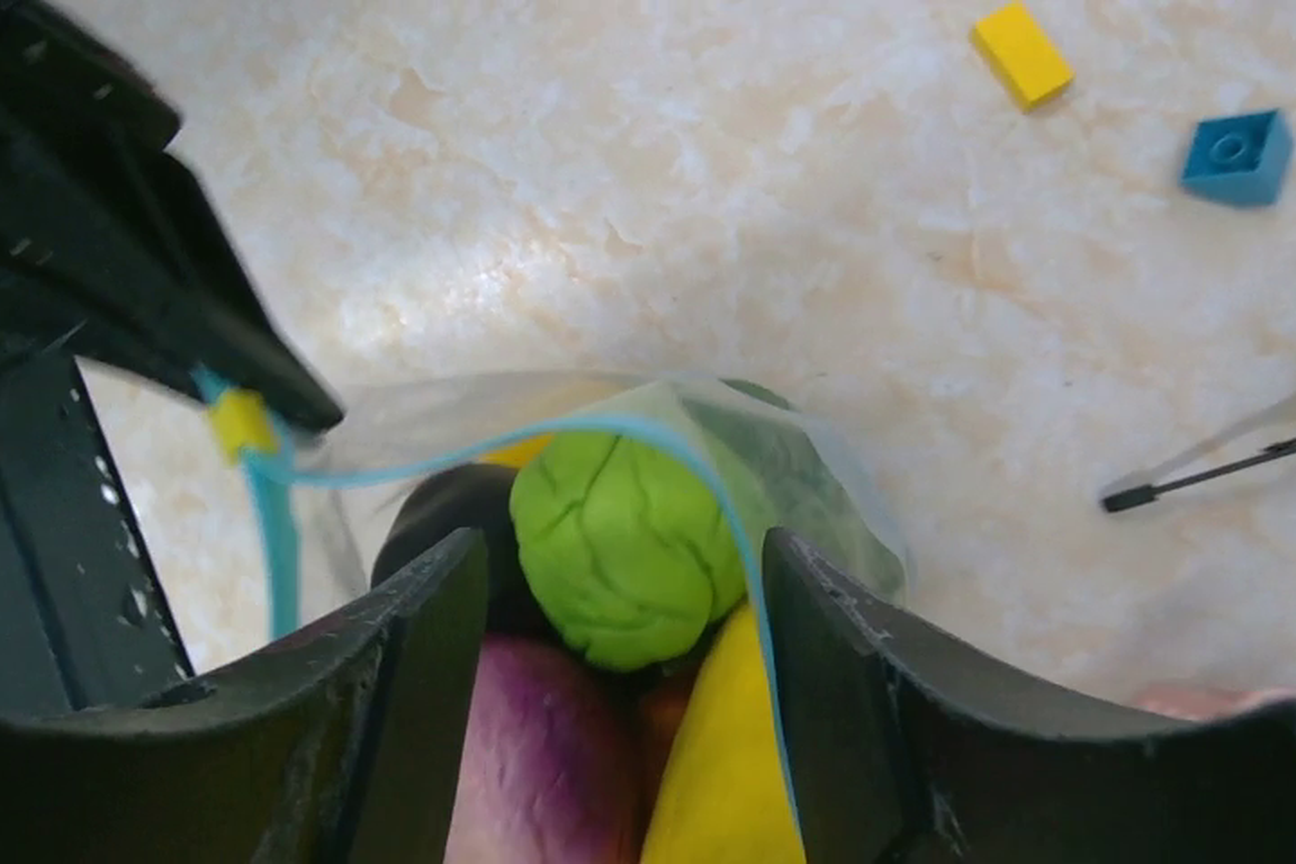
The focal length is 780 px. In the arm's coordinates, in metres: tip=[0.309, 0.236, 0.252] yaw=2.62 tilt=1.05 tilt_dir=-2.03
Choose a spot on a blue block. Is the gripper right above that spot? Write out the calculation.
Blue block: pixel (1241, 144)
Spot straight below the gripper: (640, 550)
Offset right in the image ≈ 0.258 m
Offset up in the image ≈ 0.187 m
Image right, in the arm's axes = (cos(yaw), sin(yaw)) = (cos(2.62), sin(2.62)) = (-0.867, 0.498)
Image up, in the arm's axes = (-sin(yaw), cos(yaw)) = (-0.498, -0.867)
Move = offset right × image right + offset up × image up = 0.258 × (-0.867, 0.498) + 0.187 × (-0.498, -0.867) = (-0.317, -0.034) m
Target = tip + move = (0.309, 0.236) + (-0.317, -0.034) = (-0.008, 0.202) m
Length of the move = √((-0.317)² + (-0.034)²) = 0.319 m
Lined up (within 0.02 m)? 0.319 ≥ 0.02, so no
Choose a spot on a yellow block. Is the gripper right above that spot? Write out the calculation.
Yellow block: pixel (1028, 63)
Spot straight below the gripper: (640, 550)
Offset right in the image ≈ 0.172 m
Offset up in the image ≈ 0.241 m
Image right, in the arm's axes = (cos(yaw), sin(yaw)) = (cos(2.62), sin(2.62)) = (-0.867, 0.498)
Image up, in the arm's axes = (-sin(yaw), cos(yaw)) = (-0.498, -0.867)
Move = offset right × image right + offset up × image up = 0.172 × (-0.867, 0.498) + 0.241 × (-0.498, -0.867) = (-0.269, -0.123) m
Target = tip + move = (0.309, 0.236) + (-0.269, -0.123) = (0.040, 0.113) m
Length of the move = √((-0.269)² + (-0.123)²) = 0.296 m
Lined up (within 0.02 m)? 0.296 ≥ 0.02, so no
